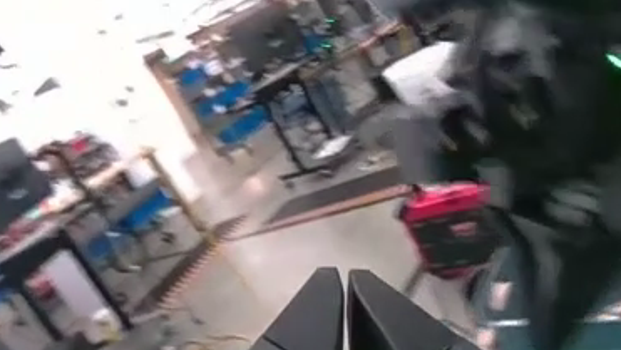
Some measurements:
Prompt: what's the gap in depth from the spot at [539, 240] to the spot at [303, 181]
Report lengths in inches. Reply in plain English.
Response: 178.6 inches, approximately.

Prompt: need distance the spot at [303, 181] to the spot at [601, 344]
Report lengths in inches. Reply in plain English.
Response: Somewhere around 172.8 inches.

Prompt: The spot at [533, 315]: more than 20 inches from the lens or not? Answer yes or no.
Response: no

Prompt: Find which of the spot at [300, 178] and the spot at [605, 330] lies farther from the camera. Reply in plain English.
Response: The spot at [300, 178] lies farther out.

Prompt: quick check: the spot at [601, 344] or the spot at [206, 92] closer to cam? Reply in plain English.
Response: The spot at [601, 344] is closest.

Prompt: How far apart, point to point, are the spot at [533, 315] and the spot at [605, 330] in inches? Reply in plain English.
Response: ~6.8 inches

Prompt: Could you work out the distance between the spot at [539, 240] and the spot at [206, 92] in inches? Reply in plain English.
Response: Roughly 214.2 inches in a straight line.

